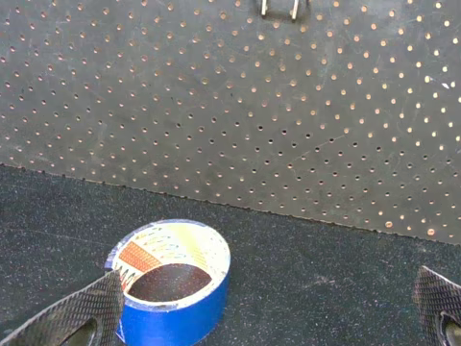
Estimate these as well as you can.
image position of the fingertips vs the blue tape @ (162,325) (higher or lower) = Higher.
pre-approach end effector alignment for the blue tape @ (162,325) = Left by 7.0 centimeters and down by 10.6 centimeters.
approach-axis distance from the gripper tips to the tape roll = 13.9 centimeters.
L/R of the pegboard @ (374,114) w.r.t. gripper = Right.
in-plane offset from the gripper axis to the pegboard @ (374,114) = Right by 10.1 centimeters and down by 2.2 centimeters.
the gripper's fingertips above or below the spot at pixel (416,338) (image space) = Above.
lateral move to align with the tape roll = Left by 9.3 centimeters.
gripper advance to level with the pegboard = 23.7 centimeters.
